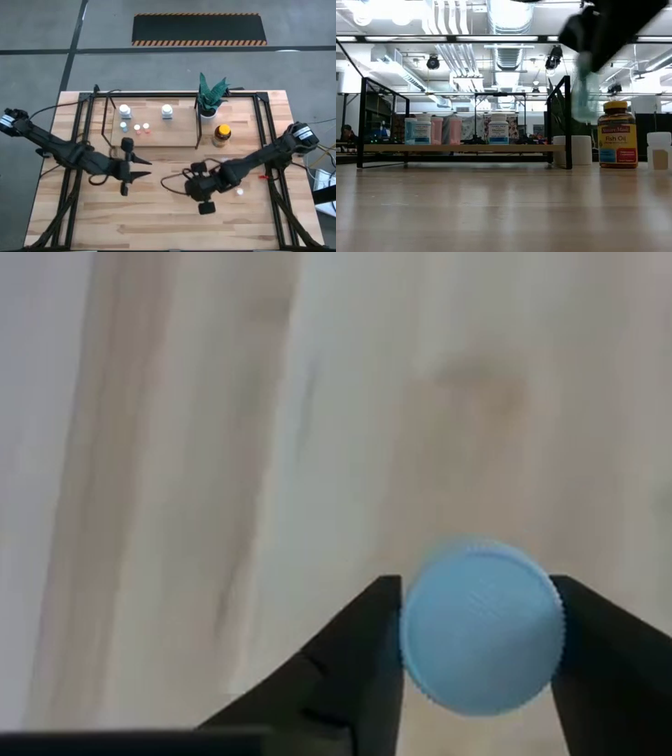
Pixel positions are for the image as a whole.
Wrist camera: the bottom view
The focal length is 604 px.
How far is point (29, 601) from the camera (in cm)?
20.7
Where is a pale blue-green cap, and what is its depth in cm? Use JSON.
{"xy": [480, 626], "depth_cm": 9.1}
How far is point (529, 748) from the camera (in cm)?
20.7
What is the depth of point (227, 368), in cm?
21.5
